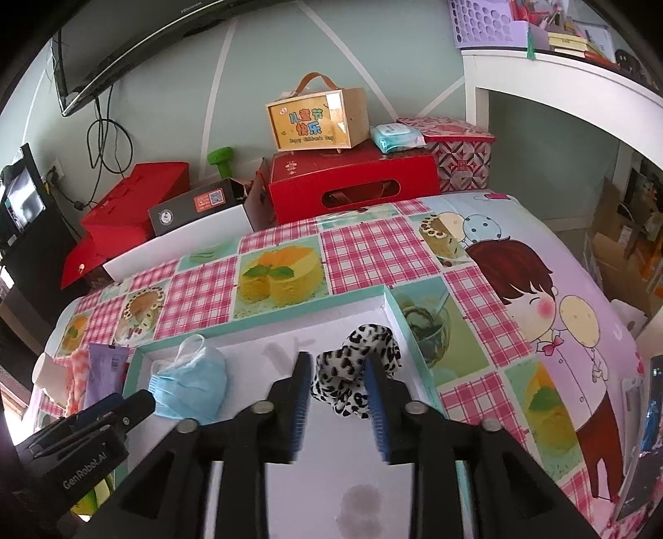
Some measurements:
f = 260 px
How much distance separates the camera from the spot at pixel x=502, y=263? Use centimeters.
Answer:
25.4 cm.
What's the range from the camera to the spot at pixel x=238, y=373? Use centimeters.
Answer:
22.1 cm.
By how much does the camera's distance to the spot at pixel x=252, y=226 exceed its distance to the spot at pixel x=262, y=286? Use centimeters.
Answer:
13.3 cm.
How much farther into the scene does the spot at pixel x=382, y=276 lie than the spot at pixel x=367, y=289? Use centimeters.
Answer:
4.3 cm.
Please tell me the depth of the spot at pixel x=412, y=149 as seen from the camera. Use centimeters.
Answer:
44.9 cm.
